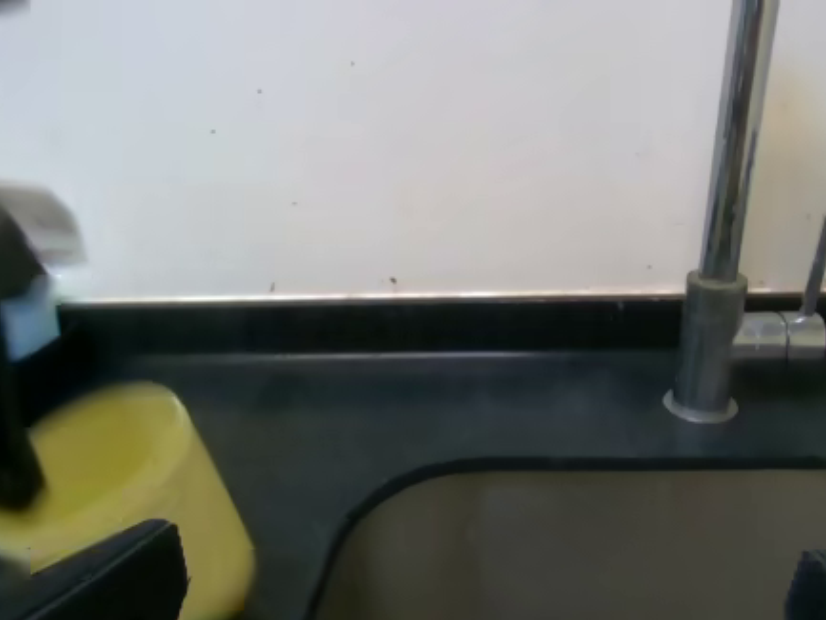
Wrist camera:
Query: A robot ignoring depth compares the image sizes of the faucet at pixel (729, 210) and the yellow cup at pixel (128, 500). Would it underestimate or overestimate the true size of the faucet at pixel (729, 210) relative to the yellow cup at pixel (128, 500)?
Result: underestimate
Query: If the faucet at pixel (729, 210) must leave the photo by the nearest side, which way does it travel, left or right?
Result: right
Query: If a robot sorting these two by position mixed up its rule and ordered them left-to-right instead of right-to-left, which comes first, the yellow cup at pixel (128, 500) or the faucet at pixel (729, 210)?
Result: the yellow cup
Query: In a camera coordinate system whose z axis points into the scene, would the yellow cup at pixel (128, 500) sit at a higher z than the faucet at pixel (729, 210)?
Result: no
